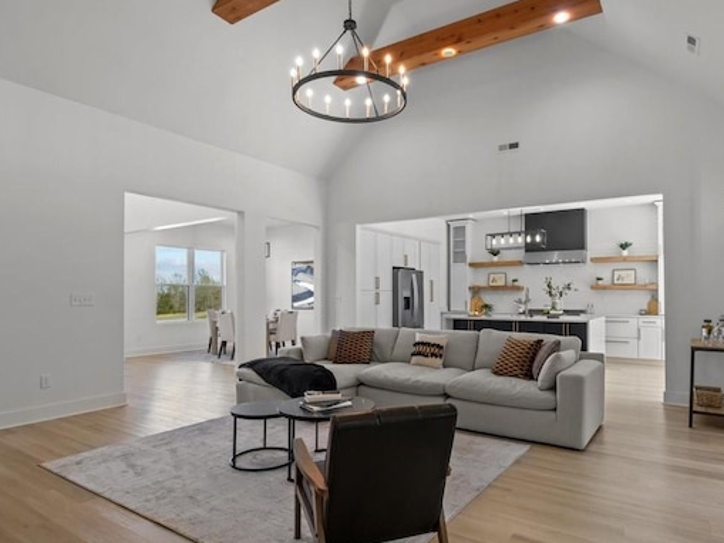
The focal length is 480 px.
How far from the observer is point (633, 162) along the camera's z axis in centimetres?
548

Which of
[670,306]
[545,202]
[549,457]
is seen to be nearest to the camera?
[549,457]

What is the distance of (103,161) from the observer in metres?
5.41

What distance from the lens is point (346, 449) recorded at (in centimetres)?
182

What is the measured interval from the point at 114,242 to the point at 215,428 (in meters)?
2.48

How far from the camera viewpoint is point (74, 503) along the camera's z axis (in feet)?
9.58

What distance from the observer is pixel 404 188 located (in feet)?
24.4

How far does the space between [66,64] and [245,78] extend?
1.83 meters

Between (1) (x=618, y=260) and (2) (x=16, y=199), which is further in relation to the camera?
(1) (x=618, y=260)

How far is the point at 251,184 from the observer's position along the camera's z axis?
23.4 feet

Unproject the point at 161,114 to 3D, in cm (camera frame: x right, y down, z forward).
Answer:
(-231, -182, 577)

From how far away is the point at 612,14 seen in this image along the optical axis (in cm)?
456

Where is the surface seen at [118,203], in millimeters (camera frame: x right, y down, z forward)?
(-2681, -745, 5519)

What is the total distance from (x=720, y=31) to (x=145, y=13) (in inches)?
197

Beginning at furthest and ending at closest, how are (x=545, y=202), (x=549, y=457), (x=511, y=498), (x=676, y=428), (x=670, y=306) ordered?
(x=545, y=202), (x=670, y=306), (x=676, y=428), (x=549, y=457), (x=511, y=498)

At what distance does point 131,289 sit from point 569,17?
8.92m

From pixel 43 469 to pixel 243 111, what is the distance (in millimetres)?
4522

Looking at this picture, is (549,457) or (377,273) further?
(377,273)

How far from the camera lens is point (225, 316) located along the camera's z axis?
28.8 feet

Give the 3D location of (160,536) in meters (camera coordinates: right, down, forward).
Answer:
(-1.04, 1.37, 2.52)

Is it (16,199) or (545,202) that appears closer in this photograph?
(16,199)

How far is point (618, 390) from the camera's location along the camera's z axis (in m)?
5.82

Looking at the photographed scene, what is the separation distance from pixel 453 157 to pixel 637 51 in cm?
260
